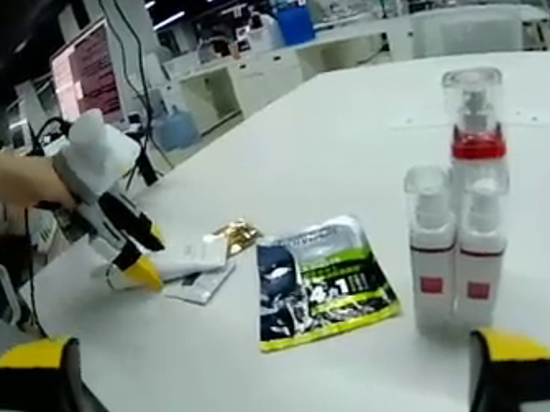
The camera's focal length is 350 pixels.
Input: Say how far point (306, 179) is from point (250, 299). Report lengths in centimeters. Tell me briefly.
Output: Straight line: 23.2 cm.
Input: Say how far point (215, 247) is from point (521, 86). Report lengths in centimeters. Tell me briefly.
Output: Straight line: 67.1 cm.
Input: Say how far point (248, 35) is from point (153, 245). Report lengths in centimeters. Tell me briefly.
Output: Straight line: 297.2 cm.
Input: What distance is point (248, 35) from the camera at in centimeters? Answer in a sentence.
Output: Point (248, 35) sits about 289.8 cm away.
